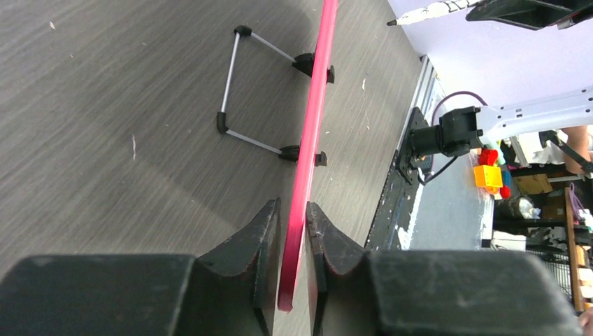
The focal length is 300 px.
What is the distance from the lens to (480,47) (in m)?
0.777

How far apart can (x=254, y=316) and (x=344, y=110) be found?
506 mm

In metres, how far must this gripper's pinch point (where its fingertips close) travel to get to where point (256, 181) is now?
0.245

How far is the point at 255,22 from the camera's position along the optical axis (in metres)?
0.427

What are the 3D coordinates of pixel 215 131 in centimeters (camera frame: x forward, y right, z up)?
(36.0, -9.6, 4.5)

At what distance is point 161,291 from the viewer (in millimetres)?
32

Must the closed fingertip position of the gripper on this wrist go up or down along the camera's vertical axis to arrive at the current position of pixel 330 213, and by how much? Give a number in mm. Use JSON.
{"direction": "down", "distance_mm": 51}

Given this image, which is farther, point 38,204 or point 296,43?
point 296,43

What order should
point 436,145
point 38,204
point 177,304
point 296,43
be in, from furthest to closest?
point 436,145 > point 296,43 > point 38,204 > point 177,304

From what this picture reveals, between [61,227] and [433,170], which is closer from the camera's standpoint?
[61,227]

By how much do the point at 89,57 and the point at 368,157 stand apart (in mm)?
450

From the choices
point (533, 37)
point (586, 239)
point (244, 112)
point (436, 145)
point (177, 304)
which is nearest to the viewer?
point (177, 304)

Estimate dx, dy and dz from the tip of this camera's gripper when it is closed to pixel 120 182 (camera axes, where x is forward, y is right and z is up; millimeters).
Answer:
(134, -164, 6)

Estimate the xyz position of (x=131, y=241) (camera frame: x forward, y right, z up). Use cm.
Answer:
(28.3, -15.6, -6.7)

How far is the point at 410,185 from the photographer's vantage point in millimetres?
661

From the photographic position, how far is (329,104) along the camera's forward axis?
517mm

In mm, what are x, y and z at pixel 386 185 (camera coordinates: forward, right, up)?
(601, 179, -31)

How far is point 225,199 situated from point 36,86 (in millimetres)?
201

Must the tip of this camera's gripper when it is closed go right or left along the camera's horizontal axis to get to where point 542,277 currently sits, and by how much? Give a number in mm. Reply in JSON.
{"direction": "right", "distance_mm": 30}

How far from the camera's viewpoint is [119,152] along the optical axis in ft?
0.940

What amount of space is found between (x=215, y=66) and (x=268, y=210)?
11.79 inches

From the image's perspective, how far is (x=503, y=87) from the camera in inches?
32.75

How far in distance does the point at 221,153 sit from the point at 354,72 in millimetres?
345

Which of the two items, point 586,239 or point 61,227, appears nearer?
point 61,227

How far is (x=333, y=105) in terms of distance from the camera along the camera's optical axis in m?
0.524

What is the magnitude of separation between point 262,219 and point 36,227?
233 mm

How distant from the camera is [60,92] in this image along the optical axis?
0.261 m
